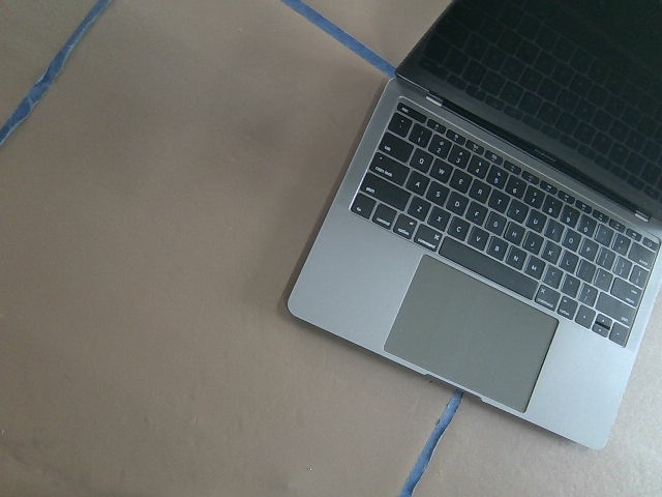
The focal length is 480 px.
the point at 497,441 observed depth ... 0.41m.
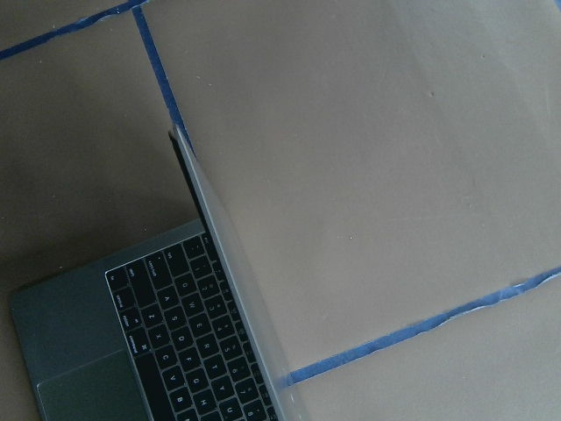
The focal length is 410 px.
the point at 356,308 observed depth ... 0.37m.
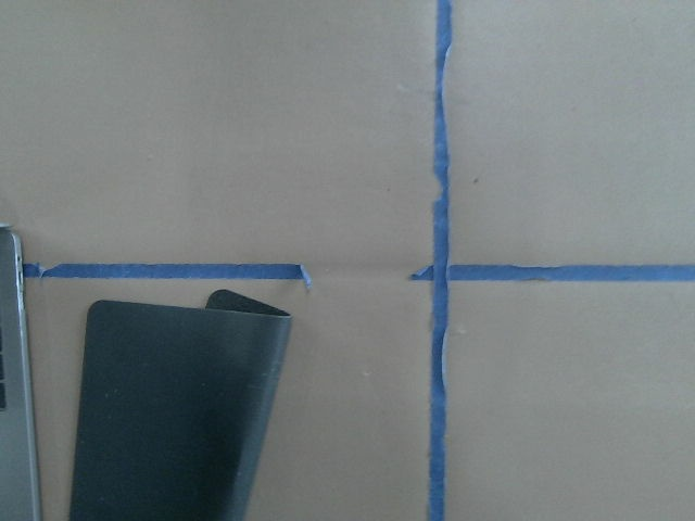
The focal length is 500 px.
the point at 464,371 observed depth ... 0.31m.
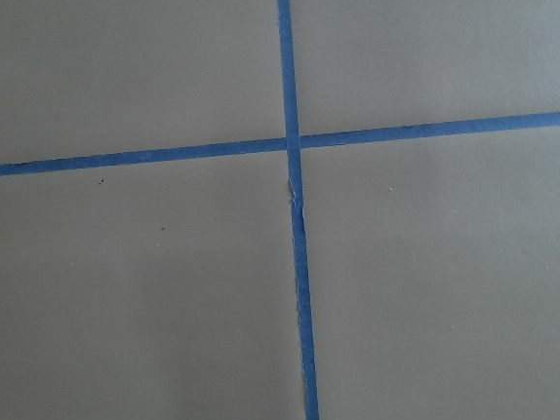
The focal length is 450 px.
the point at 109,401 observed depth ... 0.36m.
